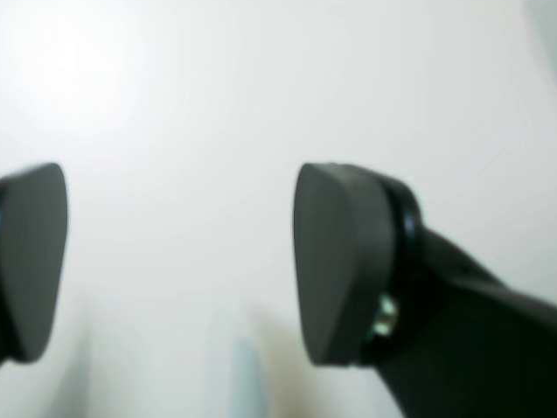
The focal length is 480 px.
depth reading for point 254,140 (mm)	214
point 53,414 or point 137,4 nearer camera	point 53,414
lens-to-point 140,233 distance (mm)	197
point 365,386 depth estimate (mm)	210
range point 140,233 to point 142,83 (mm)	67
